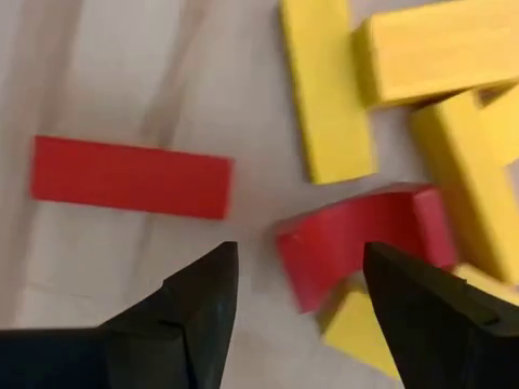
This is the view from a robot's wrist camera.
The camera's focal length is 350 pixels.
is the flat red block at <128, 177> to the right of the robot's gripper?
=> no
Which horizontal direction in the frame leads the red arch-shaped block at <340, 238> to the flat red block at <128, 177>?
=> left
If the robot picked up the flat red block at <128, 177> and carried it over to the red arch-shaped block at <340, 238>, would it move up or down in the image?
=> down
